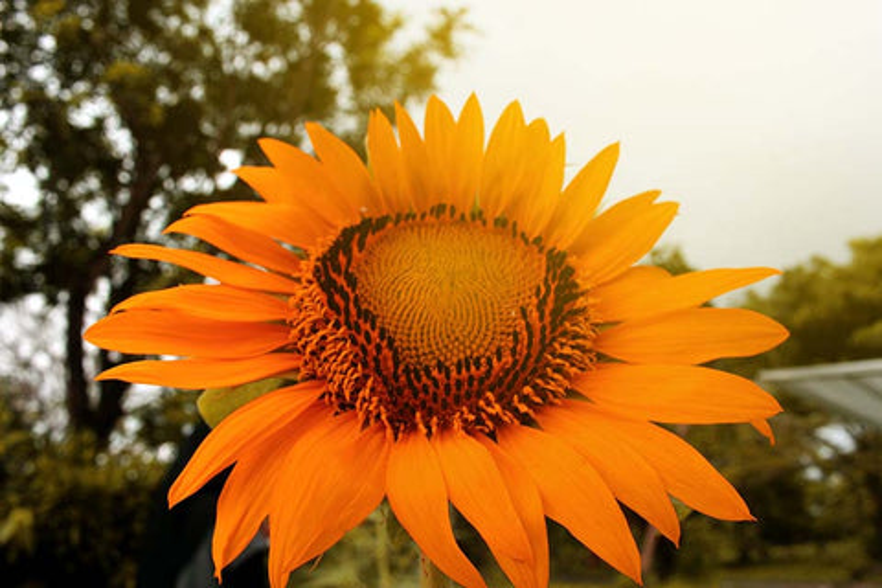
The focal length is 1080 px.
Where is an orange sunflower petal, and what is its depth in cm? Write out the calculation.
Pixel: (203, 372)
Edges: (96, 377), (302, 362)
Size in pixels = √((302 − 96)² + (377 − 362)²) = 207 px
True size ≈ 6.2 cm
Distance = focal length × true size / size in pixels = 1080 × 6.2 / 207 = 32.3 cm
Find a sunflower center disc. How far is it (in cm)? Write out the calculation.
Pixel: (441, 324)
Edges: (294, 313), (592, 331)
Size in pixels = √((592 − 294)² + (331 − 313)²) = 299 px
True size ≈ 10.3 cm
Distance = focal length × true size / size in pixels = 1080 × 10.3 / 299 = 37.2 cm
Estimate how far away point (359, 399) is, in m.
0.353
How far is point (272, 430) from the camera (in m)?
0.321
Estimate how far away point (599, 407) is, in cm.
34.5
